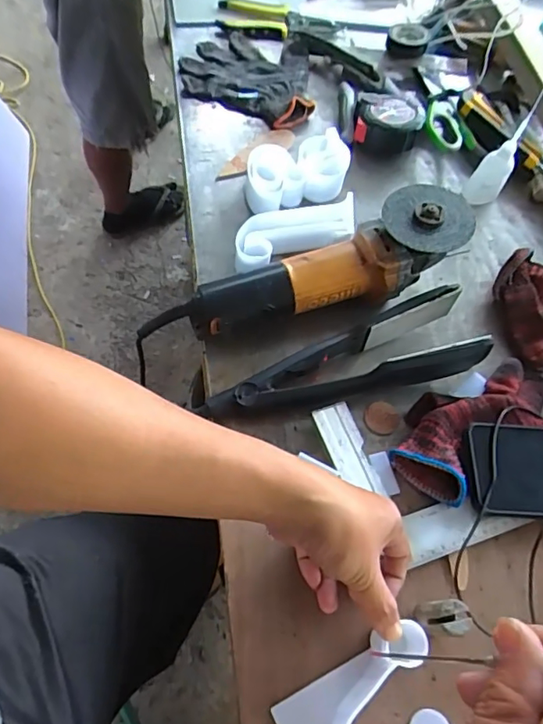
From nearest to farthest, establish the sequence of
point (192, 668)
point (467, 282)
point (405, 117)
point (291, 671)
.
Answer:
point (291, 671) → point (467, 282) → point (405, 117) → point (192, 668)

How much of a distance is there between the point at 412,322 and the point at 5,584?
43.5 centimetres

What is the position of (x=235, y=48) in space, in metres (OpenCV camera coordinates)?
(-0.052, -0.439, 0.764)

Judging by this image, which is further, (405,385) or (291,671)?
(405,385)

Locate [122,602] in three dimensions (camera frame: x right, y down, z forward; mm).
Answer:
(-139, 223, 490)

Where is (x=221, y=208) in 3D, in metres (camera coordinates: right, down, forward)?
(-0.060, -0.179, 0.637)

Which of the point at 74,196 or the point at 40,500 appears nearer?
the point at 40,500

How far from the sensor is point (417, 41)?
801mm

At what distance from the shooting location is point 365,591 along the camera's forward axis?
37.8 centimetres

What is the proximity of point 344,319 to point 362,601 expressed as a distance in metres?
0.309

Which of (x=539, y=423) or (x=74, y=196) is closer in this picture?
(x=539, y=423)

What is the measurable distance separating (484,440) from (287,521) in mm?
235

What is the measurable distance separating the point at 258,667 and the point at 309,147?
0.553 m

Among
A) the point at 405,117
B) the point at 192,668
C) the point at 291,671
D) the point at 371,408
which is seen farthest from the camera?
the point at 192,668

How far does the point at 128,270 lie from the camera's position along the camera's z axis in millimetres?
1451

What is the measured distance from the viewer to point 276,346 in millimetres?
600

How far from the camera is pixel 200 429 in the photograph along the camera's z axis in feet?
1.046

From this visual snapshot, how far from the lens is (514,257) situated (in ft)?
1.992

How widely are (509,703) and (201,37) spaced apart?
0.857m

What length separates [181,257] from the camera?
4.932 ft

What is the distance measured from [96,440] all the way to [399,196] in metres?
0.415

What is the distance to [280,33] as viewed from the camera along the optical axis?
81.4 centimetres

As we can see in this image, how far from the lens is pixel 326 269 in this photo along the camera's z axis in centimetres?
54.6
